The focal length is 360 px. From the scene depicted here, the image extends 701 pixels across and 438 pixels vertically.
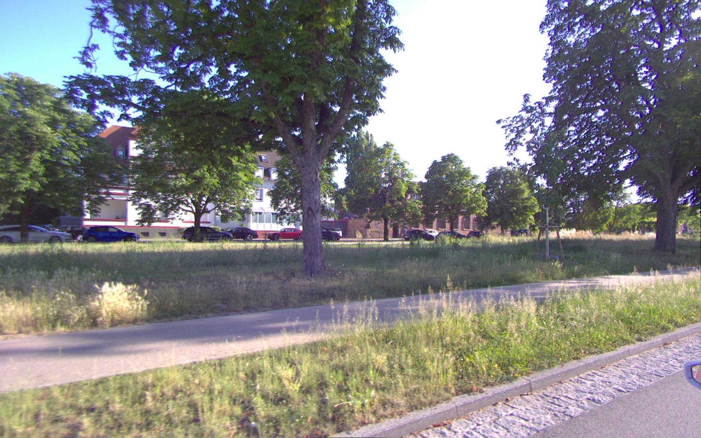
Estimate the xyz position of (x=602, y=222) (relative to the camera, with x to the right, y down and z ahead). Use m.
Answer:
(46.21, 0.16, 66.53)

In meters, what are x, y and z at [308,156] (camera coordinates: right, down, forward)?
(-1.06, -1.50, 8.56)

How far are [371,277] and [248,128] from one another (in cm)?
530

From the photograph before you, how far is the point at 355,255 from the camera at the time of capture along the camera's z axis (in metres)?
12.0

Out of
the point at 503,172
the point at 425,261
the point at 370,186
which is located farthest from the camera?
the point at 503,172

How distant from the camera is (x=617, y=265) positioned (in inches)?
498

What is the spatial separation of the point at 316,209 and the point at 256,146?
566cm

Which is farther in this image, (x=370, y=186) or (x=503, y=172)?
(x=503, y=172)

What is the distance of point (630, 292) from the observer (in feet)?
21.1

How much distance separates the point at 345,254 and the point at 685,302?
28.8ft

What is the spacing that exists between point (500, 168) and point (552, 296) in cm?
4853

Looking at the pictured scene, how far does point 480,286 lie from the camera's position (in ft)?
26.3

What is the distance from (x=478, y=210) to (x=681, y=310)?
132ft

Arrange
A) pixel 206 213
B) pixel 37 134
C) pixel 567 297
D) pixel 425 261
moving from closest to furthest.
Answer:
pixel 567 297 → pixel 425 261 → pixel 37 134 → pixel 206 213

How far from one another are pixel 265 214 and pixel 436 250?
37431 mm

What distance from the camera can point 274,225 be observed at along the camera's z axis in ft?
155

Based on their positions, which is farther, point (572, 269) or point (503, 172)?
point (503, 172)

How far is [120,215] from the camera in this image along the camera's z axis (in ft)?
127

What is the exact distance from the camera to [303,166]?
857 cm

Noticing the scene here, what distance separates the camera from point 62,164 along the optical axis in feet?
78.0

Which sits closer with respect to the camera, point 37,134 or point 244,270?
point 244,270

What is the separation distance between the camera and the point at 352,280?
24.9 ft

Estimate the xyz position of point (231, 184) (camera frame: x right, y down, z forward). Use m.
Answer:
(-10.22, -3.02, 30.24)
